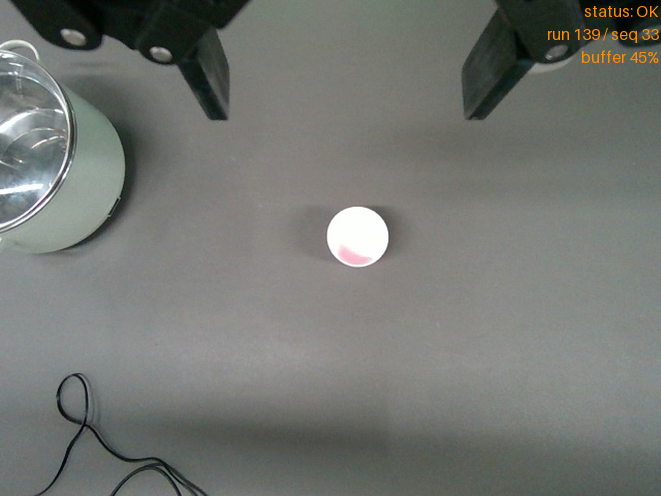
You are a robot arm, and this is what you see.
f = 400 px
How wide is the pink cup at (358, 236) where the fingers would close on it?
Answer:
The span of the pink cup at (358, 236) from edge to edge is 7.9cm.
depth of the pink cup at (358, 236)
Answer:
The depth at the pink cup at (358, 236) is 51.4cm.
